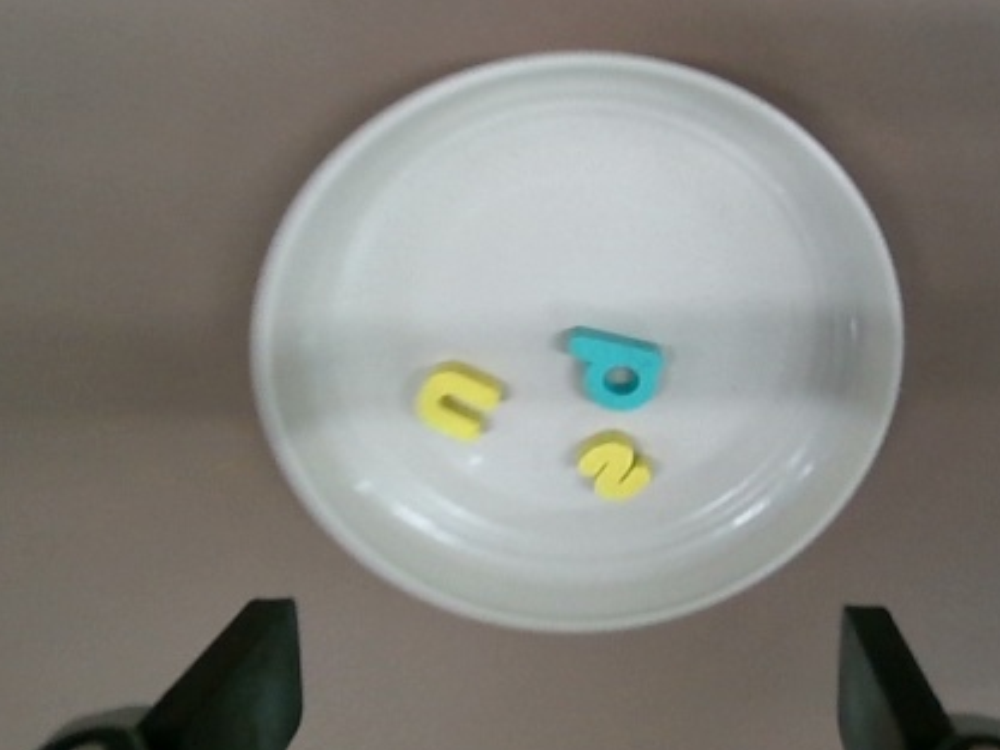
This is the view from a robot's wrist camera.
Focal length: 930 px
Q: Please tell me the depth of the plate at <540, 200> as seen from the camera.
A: Roughly 28.5 centimetres
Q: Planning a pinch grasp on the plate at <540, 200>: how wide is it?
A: Roughly 19.6 centimetres
